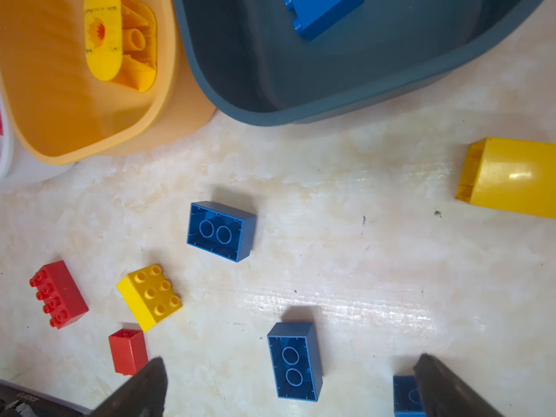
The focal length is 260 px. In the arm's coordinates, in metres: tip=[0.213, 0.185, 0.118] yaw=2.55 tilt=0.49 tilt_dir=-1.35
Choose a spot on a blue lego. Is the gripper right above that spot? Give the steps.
Blue lego: at (291, 337)
Going straight down, the gripper lands at: (340, 275)
Gap right in the picture ~ -0.032 m
Gap up in the picture ~ -0.042 m
Picture right, in the arm's axes = (cos(yaw), sin(yaw)) = (cos(2.55), sin(2.55)) = (-0.830, 0.558)
Picture up, in the arm's axes = (-sin(yaw), cos(yaw)) = (-0.558, -0.830)
Move = gap right * picture right + gap up * picture up = -0.032 * (-0.830, 0.558) + (-0.042) * (-0.558, -0.830) = (0.050, 0.017) m
Goal = tip + move = (0.213, 0.185) + (0.050, 0.017) = (0.263, 0.202) m
Length of the move = sqrt(0.050**2 + 0.017**2) = 0.053 m
Lined up (within 0.02 m)? 0.053 >= 0.02, so no
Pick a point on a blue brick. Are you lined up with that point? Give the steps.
Blue brick: at (408, 407)
Going straight down, the gripper lands at: (340, 275)
Gap right in the picture ~ 0.048 m
Gap up in the picture ~ -0.066 m
Picture right, in the arm's axes = (cos(yaw), sin(yaw)) = (cos(2.55), sin(2.55)) = (-0.830, 0.558)
Picture up, in the arm's axes = (-sin(yaw), cos(yaw)) = (-0.558, -0.830)
Move = gap right * picture right + gap up * picture up = 0.048 * (-0.830, 0.558) + (-0.066) * (-0.558, -0.830) = (-0.003, 0.082) m
Goal = tip + move = (0.213, 0.185) + (-0.003, 0.082) = (0.210, 0.267) m
Length of the move = sqrt((-0.003)**2 + 0.082**2) = 0.082 m
Lined up (within 0.02 m)? 0.082 >= 0.02, so no
